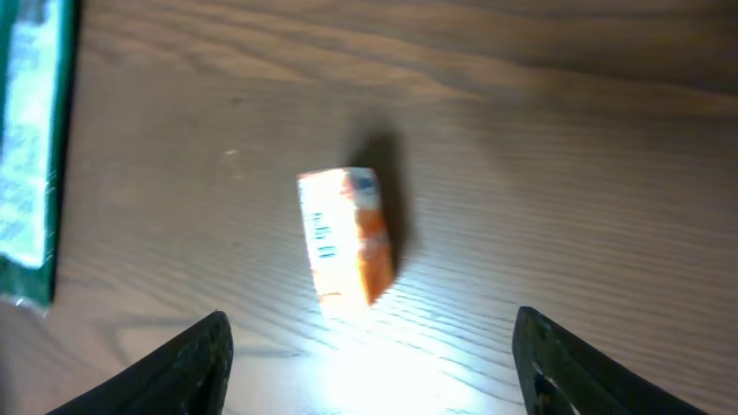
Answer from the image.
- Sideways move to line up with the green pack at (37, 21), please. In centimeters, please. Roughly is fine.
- Should be 26 cm left.
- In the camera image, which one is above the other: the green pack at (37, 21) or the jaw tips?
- The green pack at (37, 21) appears above the jaw tips in the camera image.
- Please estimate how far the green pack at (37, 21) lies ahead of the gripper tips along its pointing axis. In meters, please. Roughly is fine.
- Something like 0.25 m.
